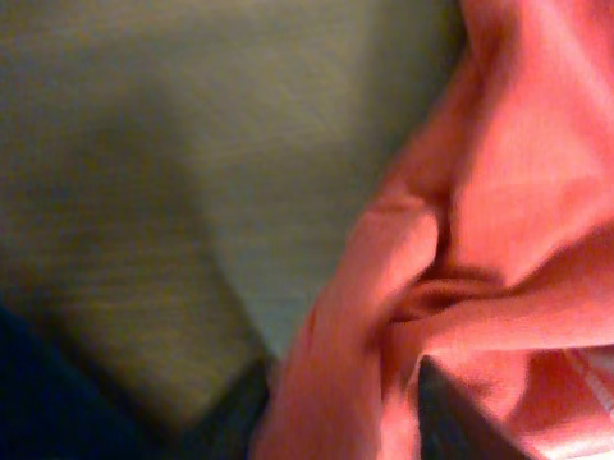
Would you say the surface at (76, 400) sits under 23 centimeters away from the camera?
Yes.

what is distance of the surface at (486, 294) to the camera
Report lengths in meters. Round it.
0.11 meters.

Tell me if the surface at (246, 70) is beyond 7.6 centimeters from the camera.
Yes.

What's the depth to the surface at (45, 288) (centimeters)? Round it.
17 centimeters.

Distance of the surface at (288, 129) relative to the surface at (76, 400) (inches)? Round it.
5 inches.

